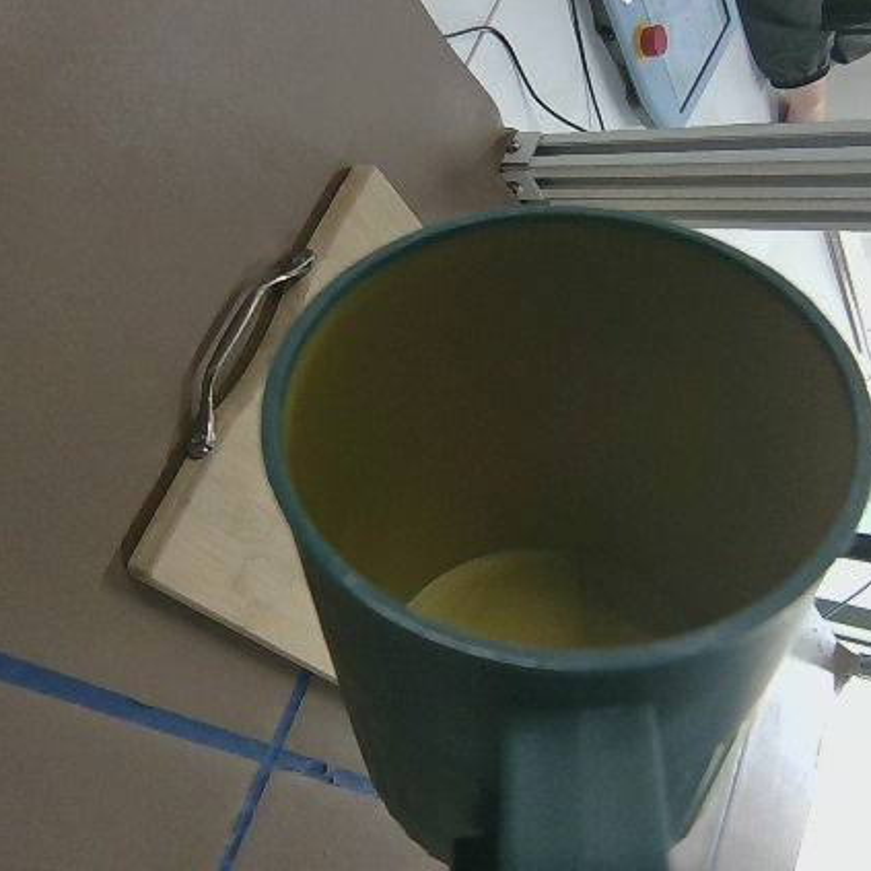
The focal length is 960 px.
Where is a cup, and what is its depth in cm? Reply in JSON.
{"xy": [554, 629], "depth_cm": 17.4}
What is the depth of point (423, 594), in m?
0.180
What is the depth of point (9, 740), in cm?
39.0
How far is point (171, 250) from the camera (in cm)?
43.0
